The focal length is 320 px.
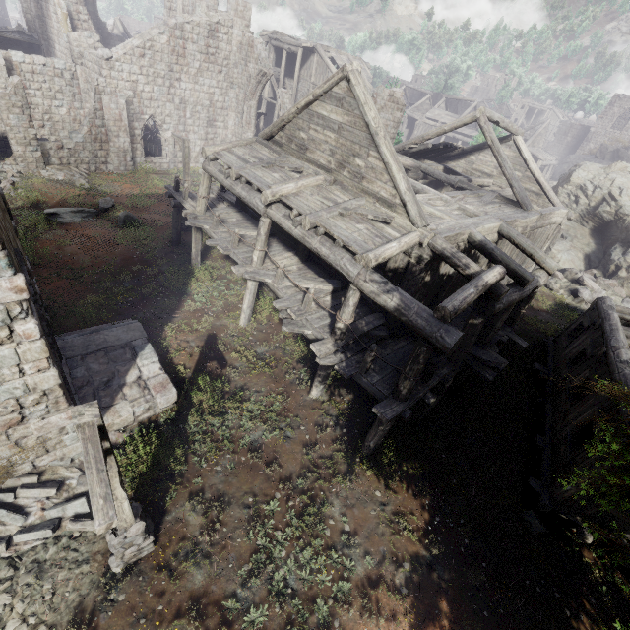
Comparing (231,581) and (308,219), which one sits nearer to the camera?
(231,581)

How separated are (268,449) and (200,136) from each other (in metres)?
26.8

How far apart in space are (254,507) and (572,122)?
7367cm

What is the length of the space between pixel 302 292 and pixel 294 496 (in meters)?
6.01

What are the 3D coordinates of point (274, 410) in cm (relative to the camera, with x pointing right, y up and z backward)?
(-130, -306, -1005)

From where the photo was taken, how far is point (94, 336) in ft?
33.1

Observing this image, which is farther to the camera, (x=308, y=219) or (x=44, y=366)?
(x=308, y=219)

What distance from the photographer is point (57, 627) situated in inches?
224

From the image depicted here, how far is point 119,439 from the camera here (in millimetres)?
8453

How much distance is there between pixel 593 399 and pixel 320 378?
8.20 meters

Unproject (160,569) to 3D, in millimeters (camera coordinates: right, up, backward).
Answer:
(-3209, -5301, -6562)

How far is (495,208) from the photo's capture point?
534 inches

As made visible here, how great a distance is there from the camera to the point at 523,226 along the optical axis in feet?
44.8

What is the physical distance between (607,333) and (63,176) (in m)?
30.0

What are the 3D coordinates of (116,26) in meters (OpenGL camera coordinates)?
(-23.89, 34.80, -37.94)

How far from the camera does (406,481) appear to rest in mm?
8945

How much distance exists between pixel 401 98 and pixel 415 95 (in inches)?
1907

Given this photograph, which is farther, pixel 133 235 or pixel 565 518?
pixel 133 235

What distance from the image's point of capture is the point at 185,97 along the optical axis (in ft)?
78.7

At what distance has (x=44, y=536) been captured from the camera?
652 centimetres

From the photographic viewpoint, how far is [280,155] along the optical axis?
1234 cm

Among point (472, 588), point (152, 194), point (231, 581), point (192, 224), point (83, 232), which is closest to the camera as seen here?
point (231, 581)

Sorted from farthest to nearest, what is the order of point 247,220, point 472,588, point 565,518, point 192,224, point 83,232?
point 83,232, point 247,220, point 192,224, point 565,518, point 472,588
